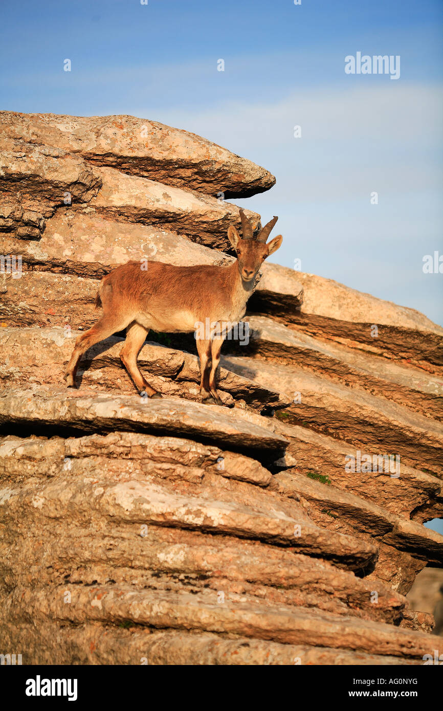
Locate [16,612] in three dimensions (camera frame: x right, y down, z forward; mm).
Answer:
(-3111, 3893, 9156)

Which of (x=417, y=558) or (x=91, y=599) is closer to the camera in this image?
(x=91, y=599)

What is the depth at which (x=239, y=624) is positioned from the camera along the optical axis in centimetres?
765

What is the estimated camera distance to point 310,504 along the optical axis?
1300 centimetres

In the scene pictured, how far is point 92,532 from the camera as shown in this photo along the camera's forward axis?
9.20 meters

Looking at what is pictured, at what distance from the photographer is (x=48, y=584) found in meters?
9.10

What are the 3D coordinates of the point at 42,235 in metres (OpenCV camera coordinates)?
(-4.04, -2.72, 13.67)

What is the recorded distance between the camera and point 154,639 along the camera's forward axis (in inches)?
306

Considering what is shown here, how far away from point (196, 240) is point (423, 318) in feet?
23.2

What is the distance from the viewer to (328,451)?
14.1 meters

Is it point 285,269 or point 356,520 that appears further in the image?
point 285,269

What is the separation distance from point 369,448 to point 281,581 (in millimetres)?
6822

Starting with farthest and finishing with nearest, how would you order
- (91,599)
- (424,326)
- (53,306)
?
(424,326) > (53,306) > (91,599)

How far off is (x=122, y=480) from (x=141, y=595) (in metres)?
1.91

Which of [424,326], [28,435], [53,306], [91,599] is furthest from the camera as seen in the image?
[424,326]

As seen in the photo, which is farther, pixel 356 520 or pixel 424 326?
pixel 424 326

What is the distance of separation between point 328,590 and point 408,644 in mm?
1634

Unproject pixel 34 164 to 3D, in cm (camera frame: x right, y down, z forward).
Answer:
(-415, -422, 1337)

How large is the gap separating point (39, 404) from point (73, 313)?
143 inches

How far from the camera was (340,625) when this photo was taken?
310 inches

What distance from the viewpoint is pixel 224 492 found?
32.5 ft

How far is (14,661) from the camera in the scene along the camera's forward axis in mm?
8836

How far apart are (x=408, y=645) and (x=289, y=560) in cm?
211
